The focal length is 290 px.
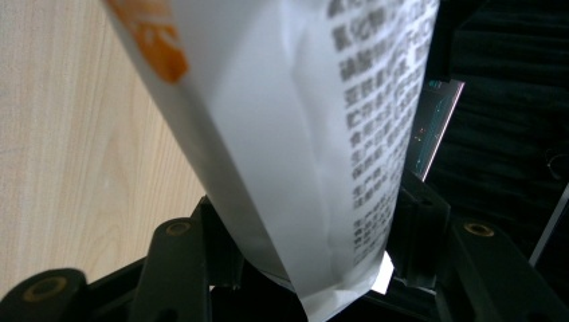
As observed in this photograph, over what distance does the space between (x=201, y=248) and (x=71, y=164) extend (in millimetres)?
158

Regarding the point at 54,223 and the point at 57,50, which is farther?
the point at 54,223

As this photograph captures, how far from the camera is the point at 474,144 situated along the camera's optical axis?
1.371m

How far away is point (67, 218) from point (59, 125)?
0.063 metres

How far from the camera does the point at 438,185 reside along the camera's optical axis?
4.724 ft

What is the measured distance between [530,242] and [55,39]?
6.030 feet

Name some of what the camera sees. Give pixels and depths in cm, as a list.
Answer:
- white bag (302, 134): 4.9 cm

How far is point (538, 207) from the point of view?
1345 millimetres

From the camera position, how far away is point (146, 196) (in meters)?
0.256

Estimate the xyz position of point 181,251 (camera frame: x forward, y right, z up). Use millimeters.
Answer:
(62, -22, -19)

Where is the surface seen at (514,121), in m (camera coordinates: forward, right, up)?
(1.317, 1.049, 0.178)

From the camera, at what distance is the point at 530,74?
1.271m

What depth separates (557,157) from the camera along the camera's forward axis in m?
1.297

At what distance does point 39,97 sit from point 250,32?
0.161m

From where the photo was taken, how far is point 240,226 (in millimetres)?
65

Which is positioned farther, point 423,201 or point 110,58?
point 110,58

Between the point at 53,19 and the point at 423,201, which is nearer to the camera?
the point at 423,201

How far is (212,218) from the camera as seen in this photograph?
0.252ft
